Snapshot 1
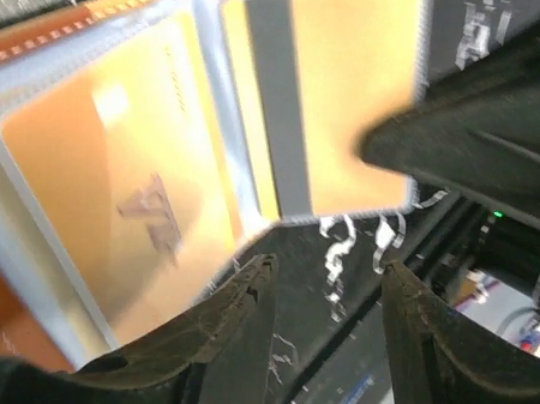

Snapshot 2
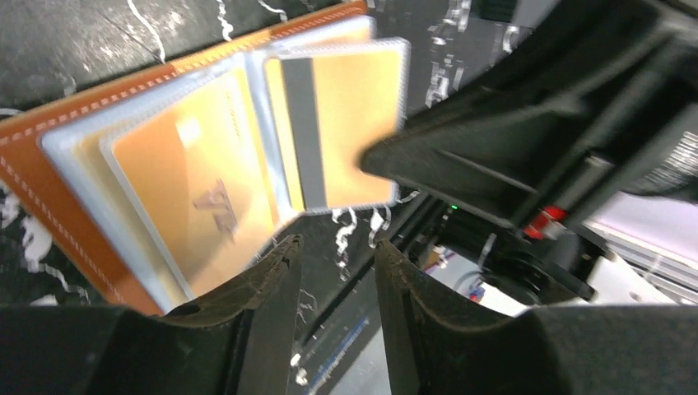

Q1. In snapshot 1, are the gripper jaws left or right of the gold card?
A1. right

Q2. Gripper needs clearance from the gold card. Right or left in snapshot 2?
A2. right

